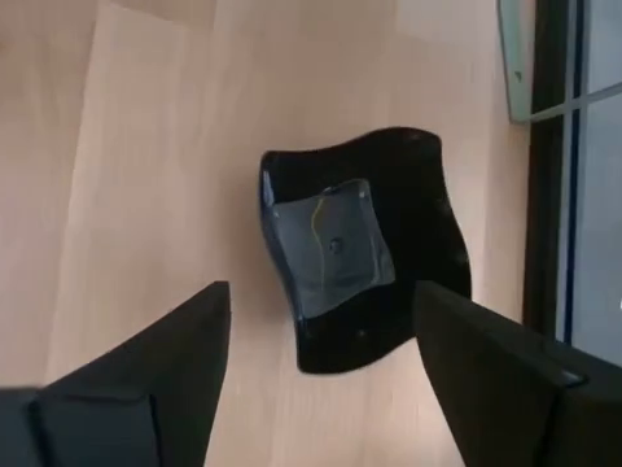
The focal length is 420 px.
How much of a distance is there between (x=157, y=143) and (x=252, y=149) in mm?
42

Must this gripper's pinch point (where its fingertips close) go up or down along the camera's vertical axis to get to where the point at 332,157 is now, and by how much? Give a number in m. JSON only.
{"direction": "up", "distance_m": 0.049}

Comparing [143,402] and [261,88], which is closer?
[143,402]

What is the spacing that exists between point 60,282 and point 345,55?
0.17m

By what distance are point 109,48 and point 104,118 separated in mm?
30

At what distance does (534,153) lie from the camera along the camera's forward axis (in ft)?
0.85

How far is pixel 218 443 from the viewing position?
17.3cm

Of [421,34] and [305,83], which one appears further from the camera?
[421,34]

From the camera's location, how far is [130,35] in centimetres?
17.1

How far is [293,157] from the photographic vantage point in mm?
167

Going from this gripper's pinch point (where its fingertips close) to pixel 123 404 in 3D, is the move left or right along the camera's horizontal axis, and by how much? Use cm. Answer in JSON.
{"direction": "left", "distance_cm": 2.4}

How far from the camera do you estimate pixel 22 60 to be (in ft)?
0.50

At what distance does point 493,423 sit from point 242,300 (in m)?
0.12

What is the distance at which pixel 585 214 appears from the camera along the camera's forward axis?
26.9 cm

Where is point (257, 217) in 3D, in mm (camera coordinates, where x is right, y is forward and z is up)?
(-25, 190, 7)

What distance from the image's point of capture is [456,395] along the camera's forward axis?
0.09m

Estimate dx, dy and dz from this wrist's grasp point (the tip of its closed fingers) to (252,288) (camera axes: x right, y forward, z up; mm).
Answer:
(-28, 75, -6)

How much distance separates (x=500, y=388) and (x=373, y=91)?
0.18 meters

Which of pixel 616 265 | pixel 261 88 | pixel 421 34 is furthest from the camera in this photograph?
pixel 616 265

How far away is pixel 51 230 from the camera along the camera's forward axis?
15.3 cm

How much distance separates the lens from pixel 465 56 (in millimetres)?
249

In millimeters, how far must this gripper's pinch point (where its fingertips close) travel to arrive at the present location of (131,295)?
91

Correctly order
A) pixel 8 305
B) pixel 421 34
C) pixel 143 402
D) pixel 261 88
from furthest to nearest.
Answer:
pixel 421 34 > pixel 261 88 > pixel 8 305 > pixel 143 402

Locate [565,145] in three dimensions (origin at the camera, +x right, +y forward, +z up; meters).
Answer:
(0.148, 0.258, 0.051)

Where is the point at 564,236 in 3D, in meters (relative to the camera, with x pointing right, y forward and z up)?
(0.142, 0.248, -0.002)

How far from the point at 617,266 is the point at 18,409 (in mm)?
329

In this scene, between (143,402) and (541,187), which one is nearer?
(143,402)
